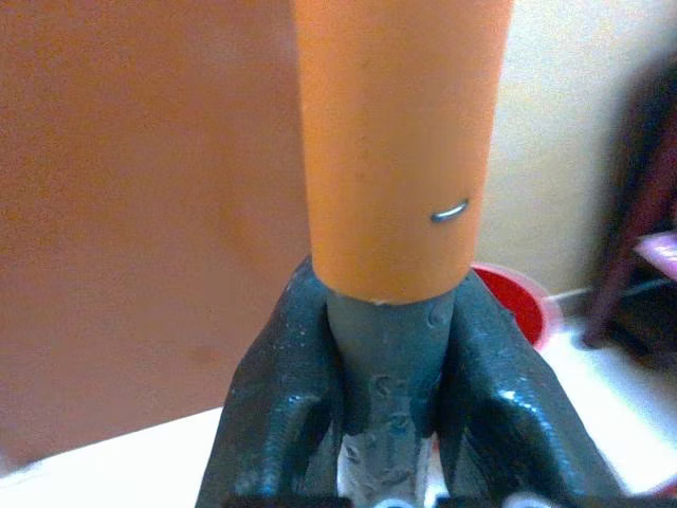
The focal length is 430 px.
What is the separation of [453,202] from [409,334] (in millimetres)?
20

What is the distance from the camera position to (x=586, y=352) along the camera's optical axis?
100.1cm

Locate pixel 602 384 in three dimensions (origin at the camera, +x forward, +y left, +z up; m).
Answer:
(0.925, -0.556, -0.284)

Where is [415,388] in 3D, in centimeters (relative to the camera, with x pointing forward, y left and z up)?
(6.9, -1.1, -2.2)

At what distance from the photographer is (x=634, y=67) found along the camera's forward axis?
2.548ft

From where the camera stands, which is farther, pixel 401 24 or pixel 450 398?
pixel 450 398

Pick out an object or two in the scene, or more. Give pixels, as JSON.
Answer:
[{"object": "orange grip", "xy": [397, 148]}]

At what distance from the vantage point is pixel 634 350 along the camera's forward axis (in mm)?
947

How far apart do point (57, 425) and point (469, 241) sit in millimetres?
1014

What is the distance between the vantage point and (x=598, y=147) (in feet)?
2.762

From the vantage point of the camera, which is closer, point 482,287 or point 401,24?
point 401,24

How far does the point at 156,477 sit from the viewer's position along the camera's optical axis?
0.816m

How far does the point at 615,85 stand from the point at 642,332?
1.674 feet

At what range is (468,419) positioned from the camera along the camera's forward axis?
63 mm

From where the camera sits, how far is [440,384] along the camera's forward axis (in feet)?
0.240

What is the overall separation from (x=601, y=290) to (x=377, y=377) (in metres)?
1.019

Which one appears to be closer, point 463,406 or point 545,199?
point 463,406

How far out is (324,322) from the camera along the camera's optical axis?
69mm
